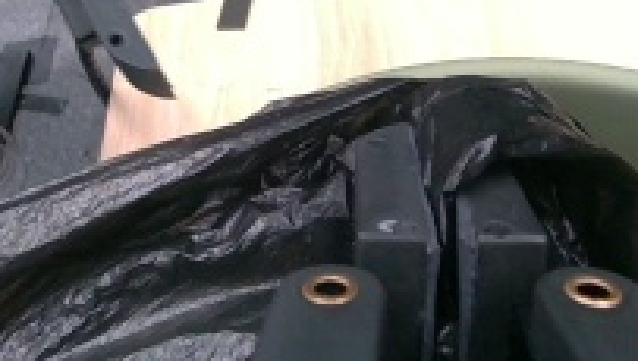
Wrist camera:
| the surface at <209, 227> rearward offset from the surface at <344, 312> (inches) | 2.2 |
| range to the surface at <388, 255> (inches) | 3.1 |
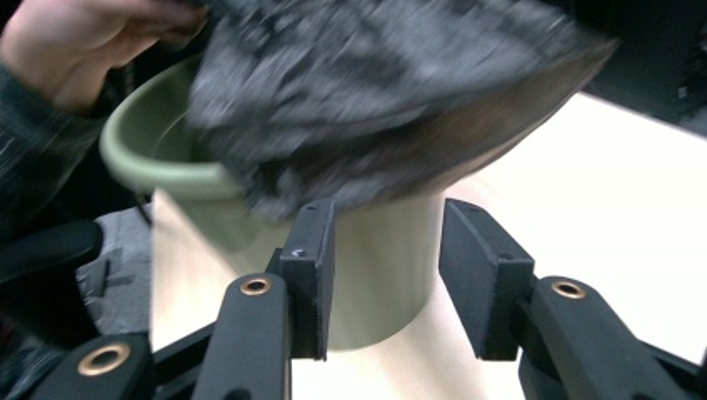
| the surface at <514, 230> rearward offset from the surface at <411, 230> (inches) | 5.3 |
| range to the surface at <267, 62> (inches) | 5.9 |
